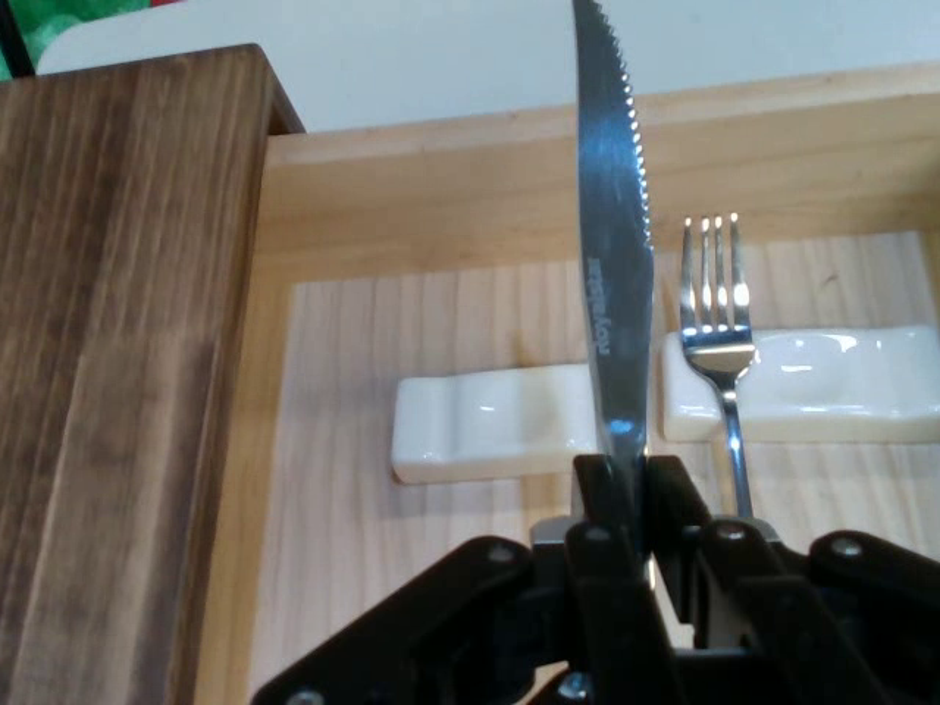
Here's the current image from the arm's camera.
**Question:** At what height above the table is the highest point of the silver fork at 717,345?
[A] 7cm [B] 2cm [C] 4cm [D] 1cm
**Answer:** C

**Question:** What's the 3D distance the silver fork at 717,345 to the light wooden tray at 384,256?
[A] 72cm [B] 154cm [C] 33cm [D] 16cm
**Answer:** D

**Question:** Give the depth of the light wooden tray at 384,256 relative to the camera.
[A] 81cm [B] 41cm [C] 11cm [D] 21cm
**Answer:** B

